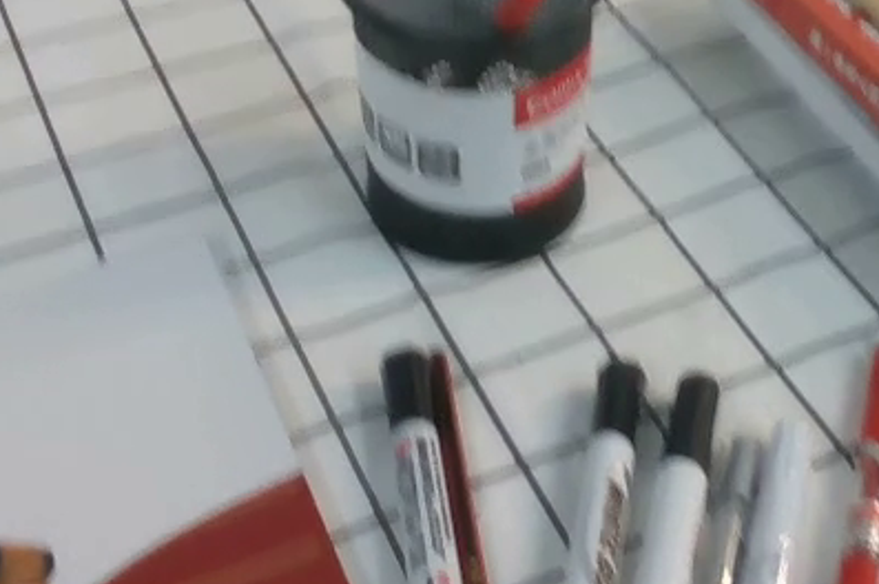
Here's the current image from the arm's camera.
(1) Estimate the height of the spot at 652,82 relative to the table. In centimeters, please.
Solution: It's 0.0 cm up.
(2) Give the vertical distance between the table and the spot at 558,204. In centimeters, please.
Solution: It's 1.8 cm up.
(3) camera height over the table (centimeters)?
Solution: It's 34.1 cm up.
